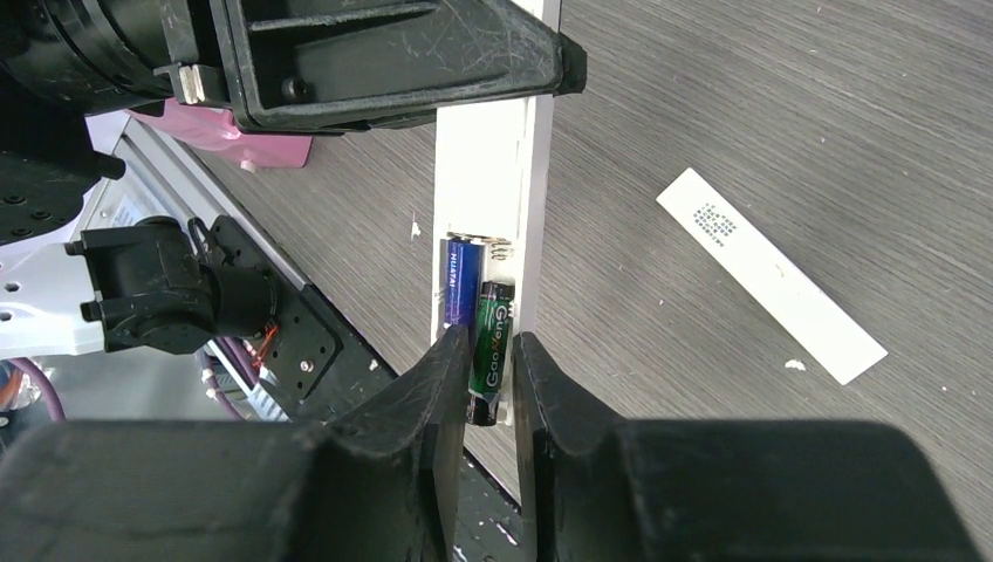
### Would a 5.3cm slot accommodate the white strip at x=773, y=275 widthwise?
yes

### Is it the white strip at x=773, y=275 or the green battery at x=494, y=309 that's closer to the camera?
That's the green battery.

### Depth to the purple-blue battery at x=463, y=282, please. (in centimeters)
Depth: 15.1cm.

